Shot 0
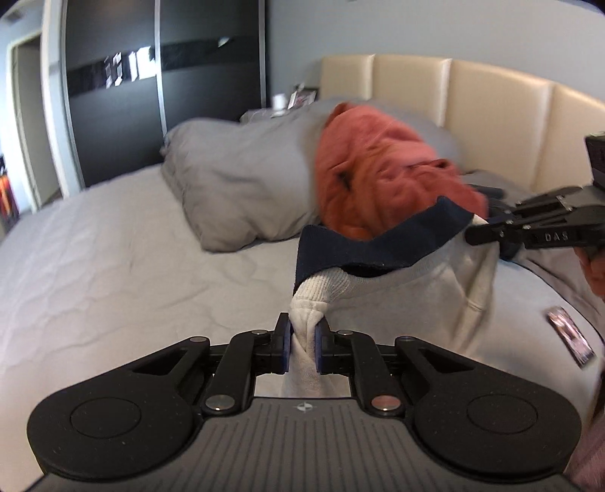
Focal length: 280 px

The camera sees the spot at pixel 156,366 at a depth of 8 cm.
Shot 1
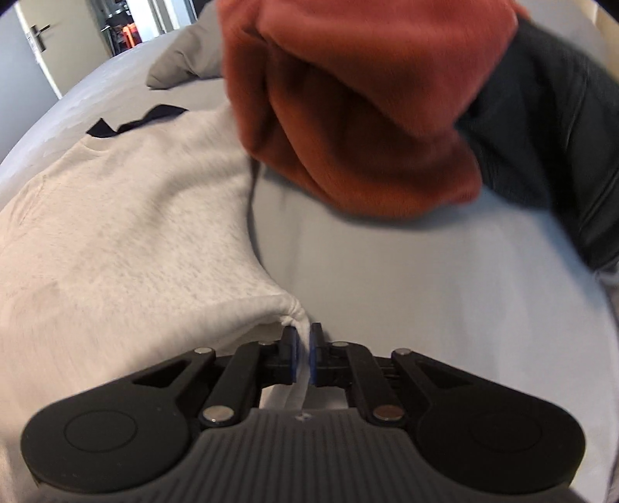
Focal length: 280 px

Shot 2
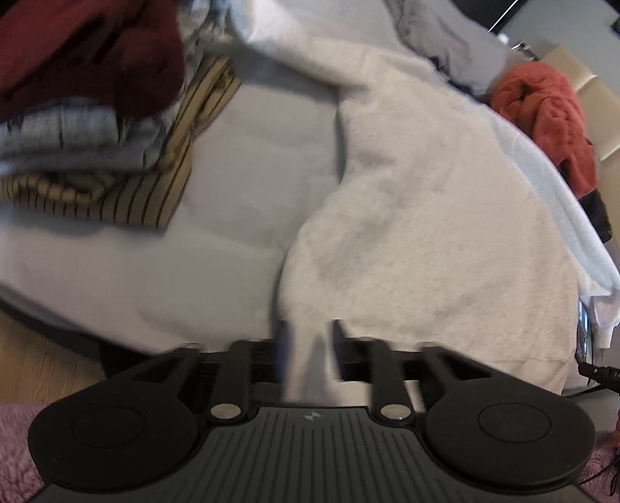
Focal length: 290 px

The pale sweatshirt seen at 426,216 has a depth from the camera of 30 cm.
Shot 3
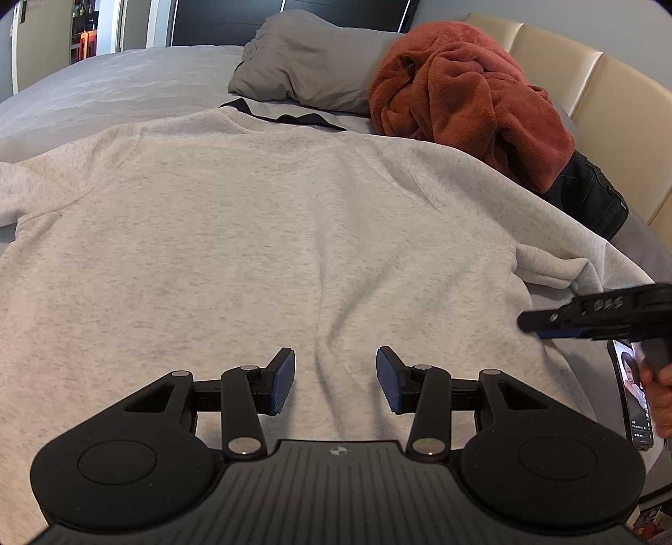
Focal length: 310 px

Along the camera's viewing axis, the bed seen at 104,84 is 51 cm out.
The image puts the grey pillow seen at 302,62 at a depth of 55 cm.
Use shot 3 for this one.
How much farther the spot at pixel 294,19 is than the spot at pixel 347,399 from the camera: 61 cm.
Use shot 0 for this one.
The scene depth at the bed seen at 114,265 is 60 cm.
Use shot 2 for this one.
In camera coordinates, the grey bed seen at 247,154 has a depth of 25 cm.
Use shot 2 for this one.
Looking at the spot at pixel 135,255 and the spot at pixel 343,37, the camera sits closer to the spot at pixel 135,255.
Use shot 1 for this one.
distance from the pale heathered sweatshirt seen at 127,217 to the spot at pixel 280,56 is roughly 16 cm
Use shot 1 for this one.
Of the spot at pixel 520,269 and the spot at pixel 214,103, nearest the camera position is the spot at pixel 520,269.
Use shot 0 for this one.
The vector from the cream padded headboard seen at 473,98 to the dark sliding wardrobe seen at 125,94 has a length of 228 cm.
